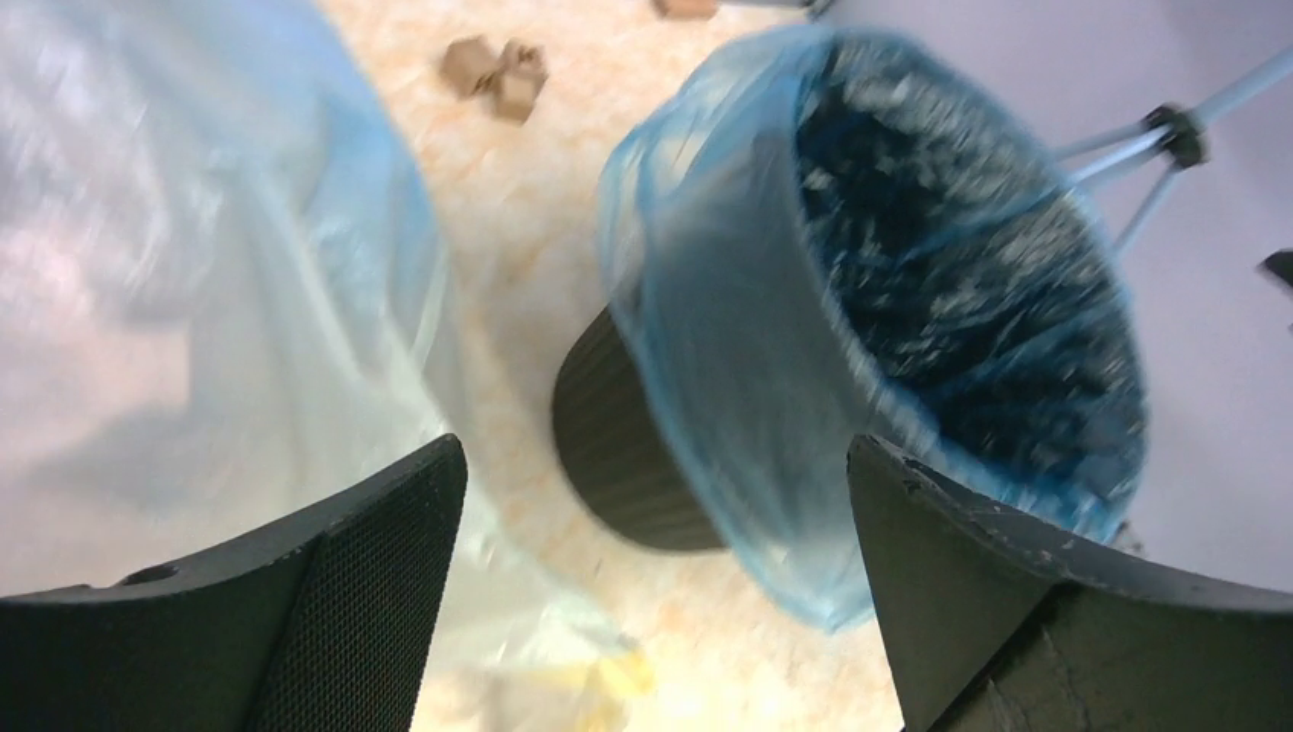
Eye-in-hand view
Suppose the blue trash bag @ column 859, row 270 gets nudged to the left in the picture; would it end up more centred?
yes
Which side border of the image, right or left, has less space between it and the blue trash bag @ column 859, row 270?
right
